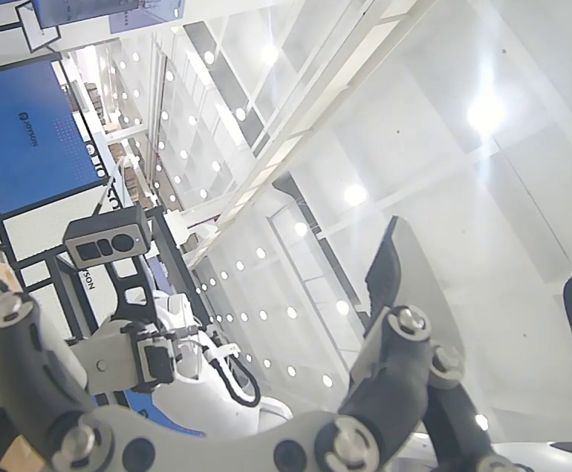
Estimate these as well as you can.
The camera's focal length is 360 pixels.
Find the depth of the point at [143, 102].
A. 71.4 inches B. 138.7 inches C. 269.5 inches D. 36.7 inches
C
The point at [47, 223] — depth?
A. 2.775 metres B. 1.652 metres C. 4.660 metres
A
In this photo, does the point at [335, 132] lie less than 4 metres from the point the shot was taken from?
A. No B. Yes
A
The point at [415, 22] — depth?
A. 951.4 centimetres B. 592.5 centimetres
B
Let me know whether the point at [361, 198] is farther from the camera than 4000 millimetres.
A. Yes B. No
A
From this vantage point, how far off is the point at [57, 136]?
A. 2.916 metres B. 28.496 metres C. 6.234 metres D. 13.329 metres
A
